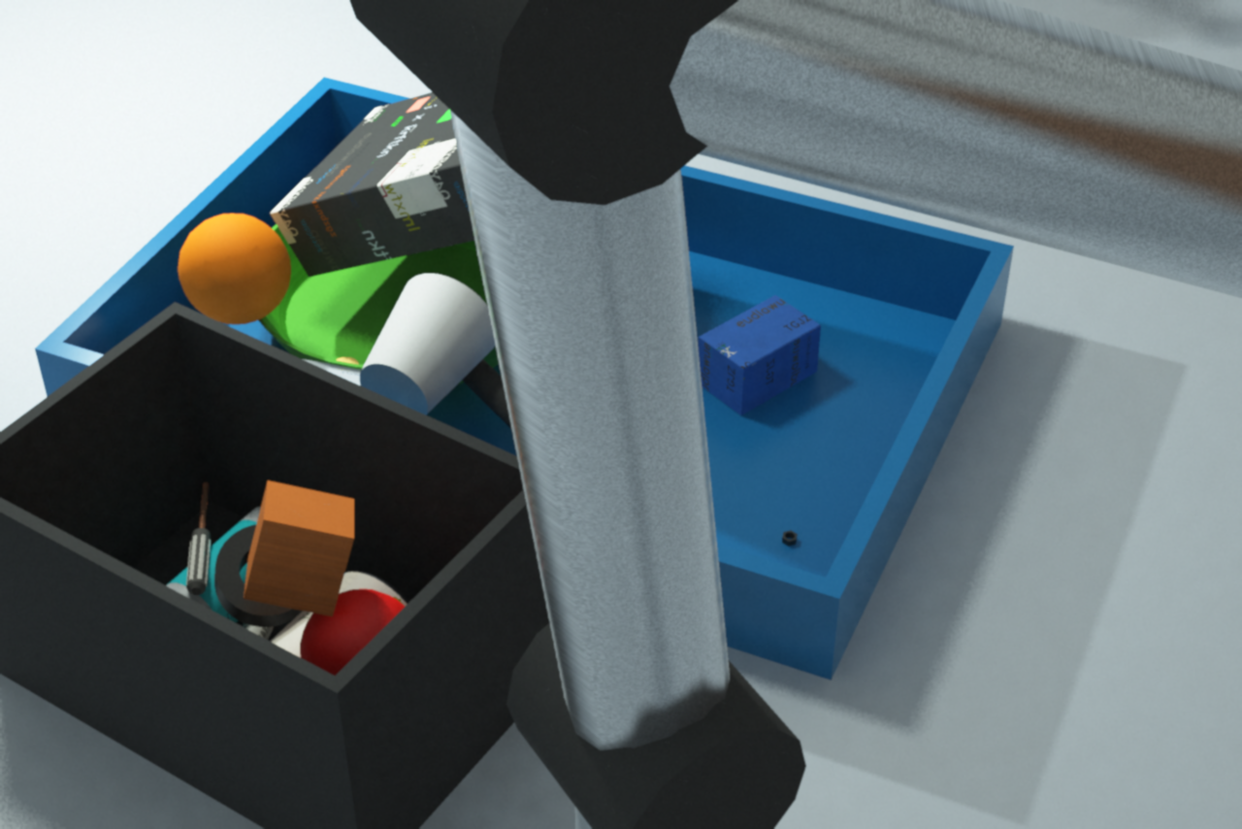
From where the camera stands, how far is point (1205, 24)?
6.116 ft

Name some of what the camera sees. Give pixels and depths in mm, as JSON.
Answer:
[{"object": "cube", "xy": [300, 548], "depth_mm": 1082}, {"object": "screwdriver", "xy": [199, 552], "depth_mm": 1239}]

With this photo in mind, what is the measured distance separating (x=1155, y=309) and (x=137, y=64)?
3.103ft

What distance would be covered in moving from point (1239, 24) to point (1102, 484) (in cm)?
69.2

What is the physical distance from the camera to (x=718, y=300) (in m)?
1.534

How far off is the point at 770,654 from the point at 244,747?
13.52 inches

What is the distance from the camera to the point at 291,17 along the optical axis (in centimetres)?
187.6

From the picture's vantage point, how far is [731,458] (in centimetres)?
139.4

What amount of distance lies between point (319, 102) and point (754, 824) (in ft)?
2.897

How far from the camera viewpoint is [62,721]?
1215 millimetres

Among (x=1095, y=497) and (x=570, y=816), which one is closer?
(x=570, y=816)

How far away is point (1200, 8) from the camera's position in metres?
1.888

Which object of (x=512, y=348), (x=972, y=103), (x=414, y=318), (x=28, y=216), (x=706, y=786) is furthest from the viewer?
(x=28, y=216)

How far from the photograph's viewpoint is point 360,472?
123.5 centimetres

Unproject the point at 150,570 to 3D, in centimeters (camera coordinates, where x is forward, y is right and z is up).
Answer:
(131.0, -31.7, -10.5)

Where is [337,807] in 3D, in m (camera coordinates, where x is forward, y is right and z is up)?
(1.084, -0.158, -0.219)

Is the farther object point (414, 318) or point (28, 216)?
point (28, 216)

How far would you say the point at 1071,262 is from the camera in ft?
5.172
